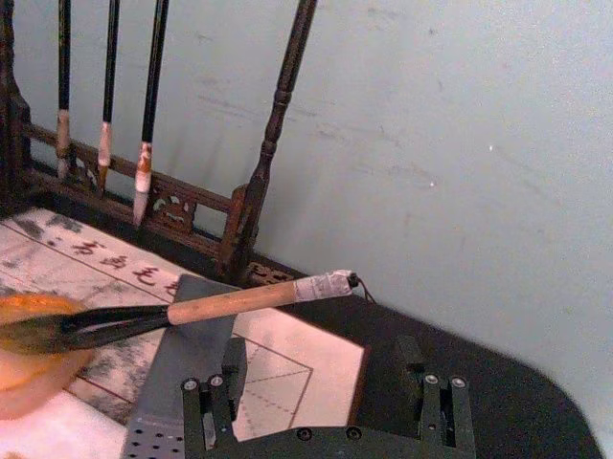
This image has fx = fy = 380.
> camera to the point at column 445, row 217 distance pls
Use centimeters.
around 39.6 cm
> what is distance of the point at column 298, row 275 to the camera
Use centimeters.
around 45.2 cm
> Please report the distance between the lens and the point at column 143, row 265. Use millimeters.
around 384 mm
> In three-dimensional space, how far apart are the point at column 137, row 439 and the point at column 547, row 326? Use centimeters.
around 41.1 cm
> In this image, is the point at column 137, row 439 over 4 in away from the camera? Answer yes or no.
yes
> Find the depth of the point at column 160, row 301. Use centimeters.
around 34.6 cm
